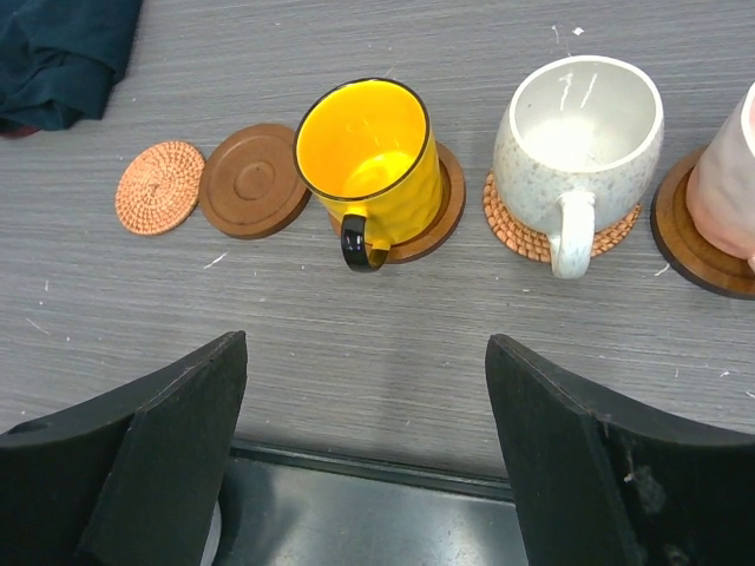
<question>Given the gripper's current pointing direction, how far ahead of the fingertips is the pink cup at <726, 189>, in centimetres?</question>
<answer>11.6 centimetres</answer>
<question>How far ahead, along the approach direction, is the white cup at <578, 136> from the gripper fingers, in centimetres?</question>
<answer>18.1 centimetres</answer>
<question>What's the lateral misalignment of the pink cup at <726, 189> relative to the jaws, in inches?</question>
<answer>right: 7.6 inches</answer>
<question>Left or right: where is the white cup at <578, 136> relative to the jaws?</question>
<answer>right</answer>
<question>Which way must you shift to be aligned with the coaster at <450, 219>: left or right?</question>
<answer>right</answer>
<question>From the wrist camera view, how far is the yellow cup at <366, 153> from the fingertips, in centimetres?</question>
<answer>23.9 centimetres</answer>
